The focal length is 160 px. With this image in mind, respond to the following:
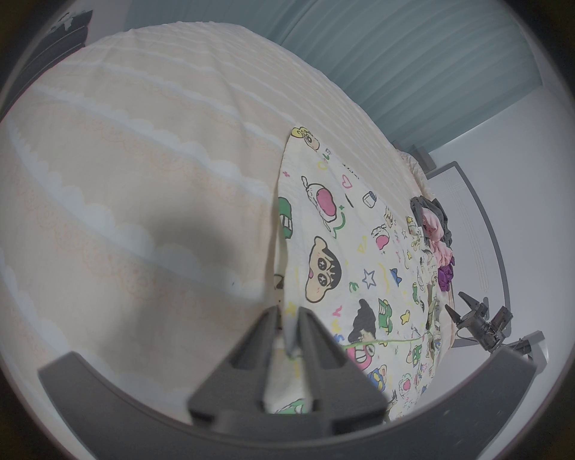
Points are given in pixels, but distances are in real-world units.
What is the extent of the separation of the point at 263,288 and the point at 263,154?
0.122 meters

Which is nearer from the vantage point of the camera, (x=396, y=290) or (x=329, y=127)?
(x=396, y=290)

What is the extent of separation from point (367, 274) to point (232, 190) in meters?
0.155

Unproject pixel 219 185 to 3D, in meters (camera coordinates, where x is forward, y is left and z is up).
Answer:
(0.107, 0.049, 0.033)

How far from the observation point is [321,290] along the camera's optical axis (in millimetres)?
104

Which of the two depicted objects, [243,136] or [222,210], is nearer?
[222,210]

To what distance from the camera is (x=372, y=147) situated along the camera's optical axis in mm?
455

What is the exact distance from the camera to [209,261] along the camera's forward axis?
87mm

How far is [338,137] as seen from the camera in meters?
0.285

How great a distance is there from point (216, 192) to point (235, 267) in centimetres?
5.5

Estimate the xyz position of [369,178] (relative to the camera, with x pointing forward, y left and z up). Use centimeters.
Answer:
(30.0, -17.7, 10.9)

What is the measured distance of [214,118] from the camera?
124 millimetres

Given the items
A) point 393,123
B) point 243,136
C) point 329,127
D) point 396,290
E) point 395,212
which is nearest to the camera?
point 243,136

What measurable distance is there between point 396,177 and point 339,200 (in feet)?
1.775

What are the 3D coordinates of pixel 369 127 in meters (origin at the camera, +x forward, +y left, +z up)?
(0.626, -0.411, 0.506)

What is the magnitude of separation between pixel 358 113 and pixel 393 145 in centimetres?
100.4

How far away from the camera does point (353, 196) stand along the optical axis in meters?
0.209

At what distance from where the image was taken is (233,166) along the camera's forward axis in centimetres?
11.9

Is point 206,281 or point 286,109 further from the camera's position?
point 286,109

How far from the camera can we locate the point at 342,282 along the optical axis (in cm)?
12.0

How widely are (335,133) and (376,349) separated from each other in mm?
364

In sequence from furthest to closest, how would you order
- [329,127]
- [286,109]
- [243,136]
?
[329,127], [286,109], [243,136]

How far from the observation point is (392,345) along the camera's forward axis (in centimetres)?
15.0
